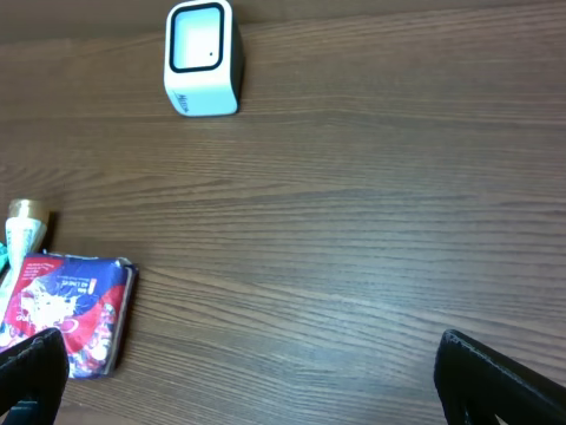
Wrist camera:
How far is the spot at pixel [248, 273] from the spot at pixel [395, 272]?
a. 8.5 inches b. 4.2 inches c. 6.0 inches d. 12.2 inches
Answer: c. 6.0 inches
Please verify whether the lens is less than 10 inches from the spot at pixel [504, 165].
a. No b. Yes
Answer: a. No
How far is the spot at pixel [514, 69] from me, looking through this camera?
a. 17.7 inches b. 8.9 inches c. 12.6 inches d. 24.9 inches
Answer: a. 17.7 inches
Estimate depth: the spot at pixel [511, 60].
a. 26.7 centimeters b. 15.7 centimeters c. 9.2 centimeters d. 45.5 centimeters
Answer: d. 45.5 centimeters
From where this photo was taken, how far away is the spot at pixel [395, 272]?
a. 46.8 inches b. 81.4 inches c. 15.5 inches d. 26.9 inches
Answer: c. 15.5 inches
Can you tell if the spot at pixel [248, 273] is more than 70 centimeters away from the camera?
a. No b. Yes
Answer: a. No
